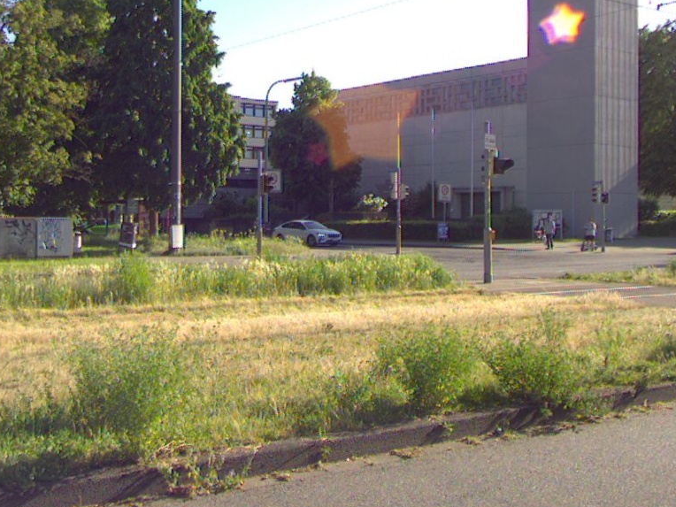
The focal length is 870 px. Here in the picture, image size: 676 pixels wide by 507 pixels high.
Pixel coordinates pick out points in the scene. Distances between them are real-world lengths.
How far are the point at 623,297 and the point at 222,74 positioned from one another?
3732cm

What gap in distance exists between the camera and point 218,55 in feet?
160

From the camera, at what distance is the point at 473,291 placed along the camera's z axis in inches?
606

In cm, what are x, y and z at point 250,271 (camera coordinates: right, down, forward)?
(-155, 30, 1520)

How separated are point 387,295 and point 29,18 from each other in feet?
72.9

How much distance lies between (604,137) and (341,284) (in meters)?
48.6

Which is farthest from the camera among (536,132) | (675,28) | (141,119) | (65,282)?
(675,28)

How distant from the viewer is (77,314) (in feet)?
36.4

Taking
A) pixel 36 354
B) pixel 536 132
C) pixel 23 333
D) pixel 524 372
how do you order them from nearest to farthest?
pixel 524 372 < pixel 36 354 < pixel 23 333 < pixel 536 132

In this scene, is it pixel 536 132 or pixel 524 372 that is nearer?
pixel 524 372

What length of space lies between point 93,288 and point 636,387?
8.13 m

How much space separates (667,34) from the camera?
7197cm

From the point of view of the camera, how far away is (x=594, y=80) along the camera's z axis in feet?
195

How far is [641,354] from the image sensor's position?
825cm

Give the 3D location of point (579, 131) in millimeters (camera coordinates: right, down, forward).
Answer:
(15373, -7664, 59610)

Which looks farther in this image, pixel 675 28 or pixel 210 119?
pixel 675 28

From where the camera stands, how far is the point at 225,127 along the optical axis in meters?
49.9

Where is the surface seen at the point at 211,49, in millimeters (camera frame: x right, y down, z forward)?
(-7158, -11063, 48404)

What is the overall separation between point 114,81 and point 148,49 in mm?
2517

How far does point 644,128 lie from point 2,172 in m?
55.4

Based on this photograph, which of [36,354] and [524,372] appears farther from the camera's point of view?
[36,354]

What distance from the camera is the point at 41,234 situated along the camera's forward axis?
24752mm

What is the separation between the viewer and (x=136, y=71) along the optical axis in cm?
4653
